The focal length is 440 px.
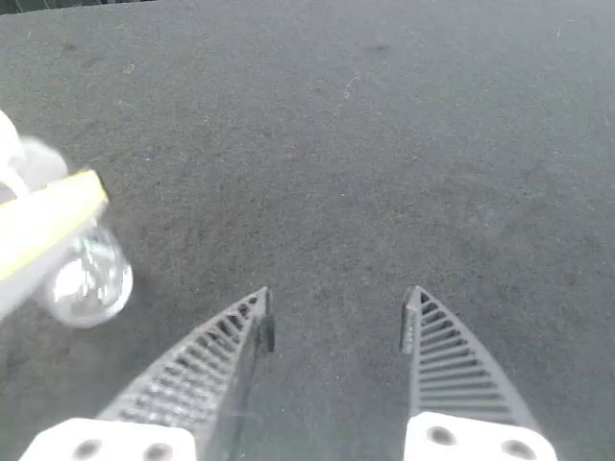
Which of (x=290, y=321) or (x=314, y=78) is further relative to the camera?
(x=314, y=78)

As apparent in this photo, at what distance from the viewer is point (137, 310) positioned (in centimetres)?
20.8

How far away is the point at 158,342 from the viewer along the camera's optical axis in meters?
0.20

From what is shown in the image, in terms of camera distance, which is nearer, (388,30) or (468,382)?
(468,382)

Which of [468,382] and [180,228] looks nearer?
[468,382]

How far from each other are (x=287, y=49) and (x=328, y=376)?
0.23 metres

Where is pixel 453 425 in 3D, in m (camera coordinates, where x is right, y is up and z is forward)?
(0.028, -0.037, 0.081)

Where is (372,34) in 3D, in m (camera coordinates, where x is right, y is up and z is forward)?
(0.053, 0.141, 0.318)

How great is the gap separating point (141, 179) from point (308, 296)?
0.396 feet

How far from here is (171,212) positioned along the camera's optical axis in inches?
9.37

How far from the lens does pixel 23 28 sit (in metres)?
0.33

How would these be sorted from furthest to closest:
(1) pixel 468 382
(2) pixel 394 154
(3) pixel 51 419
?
(2) pixel 394 154 → (3) pixel 51 419 → (1) pixel 468 382

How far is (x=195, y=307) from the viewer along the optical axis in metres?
0.21

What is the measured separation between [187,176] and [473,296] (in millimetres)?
167

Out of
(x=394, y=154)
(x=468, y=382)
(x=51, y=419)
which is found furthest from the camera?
(x=394, y=154)

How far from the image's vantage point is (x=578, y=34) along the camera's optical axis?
0.31 m

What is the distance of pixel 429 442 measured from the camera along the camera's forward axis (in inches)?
3.07

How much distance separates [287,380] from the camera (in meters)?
0.19

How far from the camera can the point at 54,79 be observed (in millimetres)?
298

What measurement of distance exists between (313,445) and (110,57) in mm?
285

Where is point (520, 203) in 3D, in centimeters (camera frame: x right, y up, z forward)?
(12.0, 1.3, 23.7)

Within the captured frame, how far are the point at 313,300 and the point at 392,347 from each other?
42mm

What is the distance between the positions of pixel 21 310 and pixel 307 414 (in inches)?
5.70
